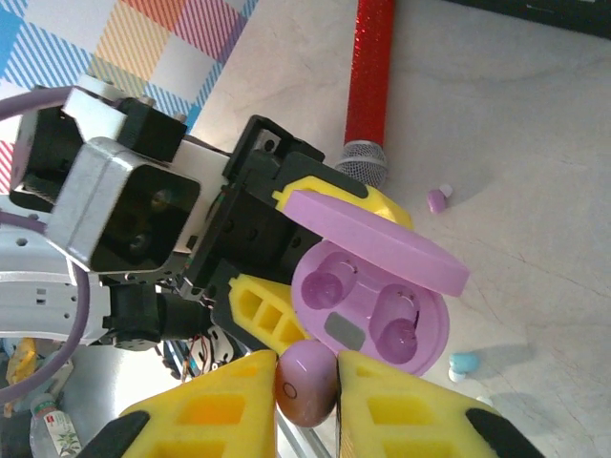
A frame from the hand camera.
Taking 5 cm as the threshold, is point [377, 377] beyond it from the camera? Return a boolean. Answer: True
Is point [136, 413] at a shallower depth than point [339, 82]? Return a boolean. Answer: True
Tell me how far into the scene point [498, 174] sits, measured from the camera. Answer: 30.9 cm.
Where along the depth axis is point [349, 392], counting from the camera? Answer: 6.9 cm.
